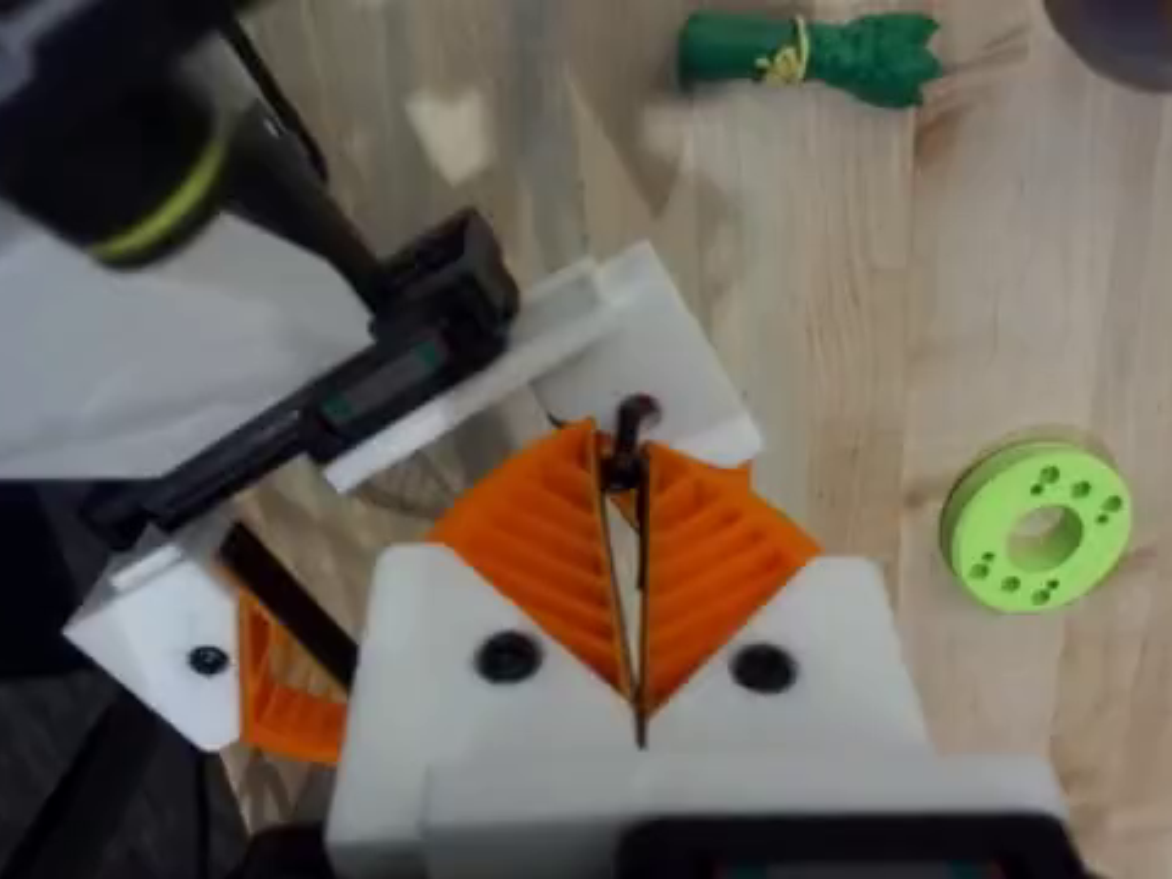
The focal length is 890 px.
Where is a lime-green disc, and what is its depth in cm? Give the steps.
Pixel: (1036, 513)
Edges: (969, 591), (1101, 460)
Apparent span = √((1101 - 969)² + (591 - 460)²) = 186 px
True span ≈ 8.6 cm
Distance = focal length × true span / apparent span = 890 × 8.6 / 186 = 41.2 cm
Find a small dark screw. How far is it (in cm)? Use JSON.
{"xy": [760, 667], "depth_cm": 14.0}
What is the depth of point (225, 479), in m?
0.196
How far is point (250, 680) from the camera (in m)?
0.236
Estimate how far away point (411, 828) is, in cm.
11.2
